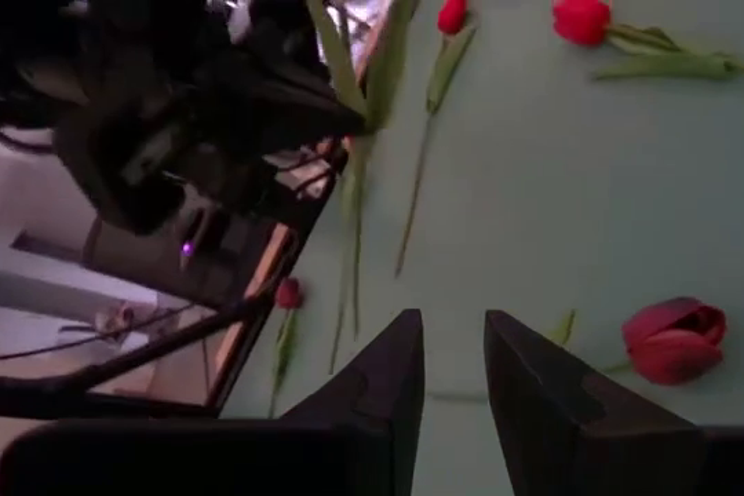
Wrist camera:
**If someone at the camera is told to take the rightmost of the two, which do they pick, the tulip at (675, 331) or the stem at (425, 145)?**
the tulip

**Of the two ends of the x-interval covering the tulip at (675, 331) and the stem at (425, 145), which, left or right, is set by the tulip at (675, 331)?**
right

